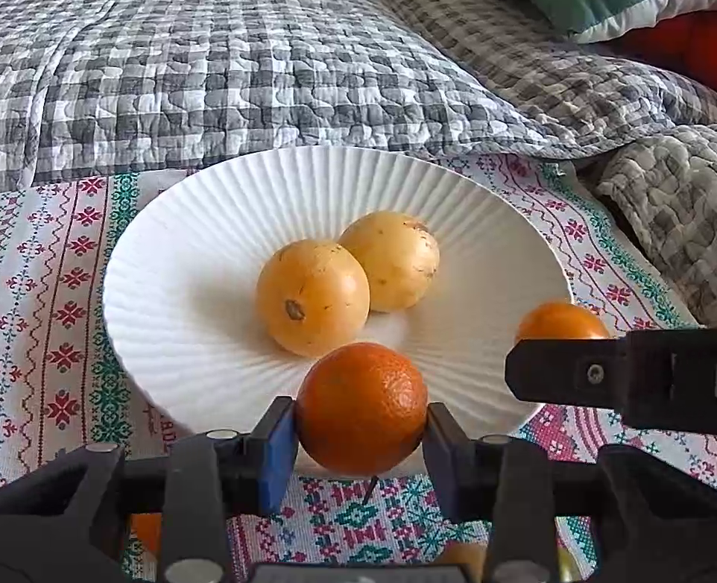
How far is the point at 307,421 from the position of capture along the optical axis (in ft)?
0.46

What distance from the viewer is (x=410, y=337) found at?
265 mm

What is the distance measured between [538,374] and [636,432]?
134mm

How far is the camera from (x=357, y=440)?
13.4cm

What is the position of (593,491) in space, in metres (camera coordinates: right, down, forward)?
(0.043, 0.037, 0.090)

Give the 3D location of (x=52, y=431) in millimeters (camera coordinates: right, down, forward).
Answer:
(-133, 61, 211)

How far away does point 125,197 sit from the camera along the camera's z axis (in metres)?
0.33

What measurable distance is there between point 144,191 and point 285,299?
159 millimetres

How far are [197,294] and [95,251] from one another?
0.09 metres

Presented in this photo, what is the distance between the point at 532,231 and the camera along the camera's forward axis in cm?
27.8

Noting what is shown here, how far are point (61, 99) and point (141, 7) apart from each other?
0.24 meters

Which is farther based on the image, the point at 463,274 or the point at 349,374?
the point at 463,274

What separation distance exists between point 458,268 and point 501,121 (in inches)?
6.03

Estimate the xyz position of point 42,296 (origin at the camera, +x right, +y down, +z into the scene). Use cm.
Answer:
(-16.8, 0.3, 26.1)

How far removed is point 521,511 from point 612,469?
24 mm

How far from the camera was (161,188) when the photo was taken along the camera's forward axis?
331 mm

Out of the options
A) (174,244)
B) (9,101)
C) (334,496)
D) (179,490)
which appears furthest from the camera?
(9,101)

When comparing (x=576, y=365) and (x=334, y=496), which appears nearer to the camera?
(x=576, y=365)

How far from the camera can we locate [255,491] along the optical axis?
0.10 metres

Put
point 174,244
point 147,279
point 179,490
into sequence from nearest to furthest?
point 179,490 → point 147,279 → point 174,244

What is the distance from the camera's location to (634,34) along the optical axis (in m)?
0.47

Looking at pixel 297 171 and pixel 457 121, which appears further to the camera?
pixel 457 121

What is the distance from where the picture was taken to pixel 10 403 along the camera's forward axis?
213 mm
